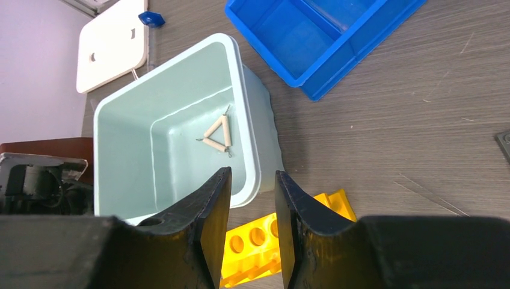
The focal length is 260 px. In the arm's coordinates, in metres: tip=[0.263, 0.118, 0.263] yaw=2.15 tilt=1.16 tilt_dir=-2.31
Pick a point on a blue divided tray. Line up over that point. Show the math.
Blue divided tray: pixel (312, 36)
Going straight down, the gripper lands at: (344, 190)
Error right in the image ~ -0.032 m
Error up in the image ~ 0.244 m
Image right, in the arm's axes = (cos(yaw), sin(yaw)) = (cos(2.15), sin(2.15)) = (-0.547, 0.837)
Image up, in the arm's axes = (-sin(yaw), cos(yaw)) = (-0.837, -0.547)
Move = error right * image right + error up * image up = -0.032 * (-0.547, 0.837) + 0.244 * (-0.837, -0.547) = (-0.187, -0.160) m
New position = tip + move = (0.263, 0.118) + (-0.187, -0.160) = (0.076, -0.042) m
Distance to move = sqrt((-0.187)**2 + (-0.160)**2) = 0.246 m
Lined up before moving (within 0.02 m)? 0.246 >= 0.02, so no
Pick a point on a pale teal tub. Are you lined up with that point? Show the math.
Pale teal tub: pixel (154, 165)
Going straight down, the gripper lands at: (344, 190)
Error right in the image ~ -0.339 m
Error up in the image ~ 0.052 m
Image right, in the arm's axes = (cos(yaw), sin(yaw)) = (cos(2.15), sin(2.15)) = (-0.547, 0.837)
Image up, in the arm's axes = (-sin(yaw), cos(yaw)) = (-0.837, -0.547)
Move = error right * image right + error up * image up = -0.339 * (-0.547, 0.837) + 0.052 * (-0.837, -0.547) = (0.142, -0.312) m
New position = tip + move = (0.263, 0.118) + (0.142, -0.312) = (0.405, -0.194) m
Distance to move = sqrt(0.142**2 + (-0.312)**2) = 0.343 m
Lined up (within 0.02 m)? 0.343 >= 0.02, so no
